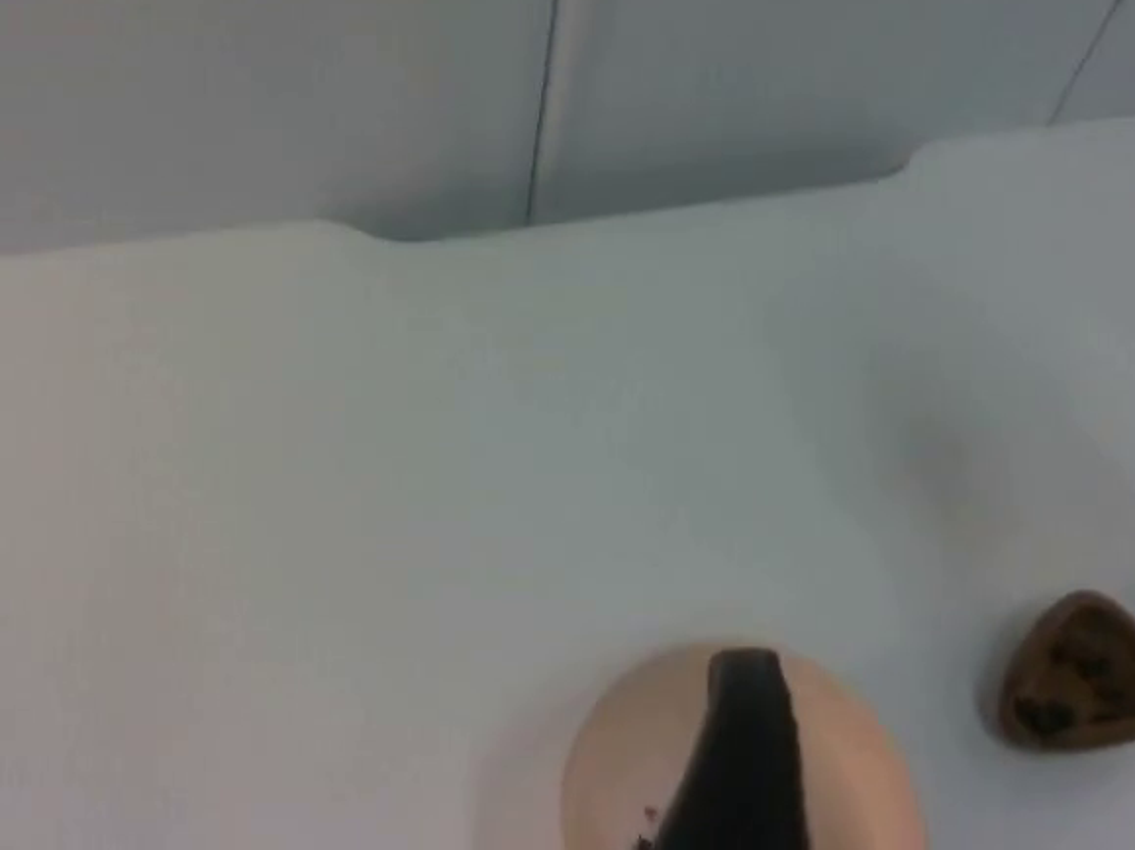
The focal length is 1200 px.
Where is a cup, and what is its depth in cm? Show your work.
Pixel: (1088, 670)
Edges: (1089, 592), (1089, 749)
Apparent size = 749 − 592 = 157 px
Real size ≈ 7.8 cm
Distance from the camera = focal length × real size / apparent size = 1200 × 7.8 / 157 = 59.6 cm
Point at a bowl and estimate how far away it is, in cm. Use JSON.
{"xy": [873, 780], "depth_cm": 49.5}
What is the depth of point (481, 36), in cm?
62.9
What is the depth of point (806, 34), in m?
0.716
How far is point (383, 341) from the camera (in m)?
0.660
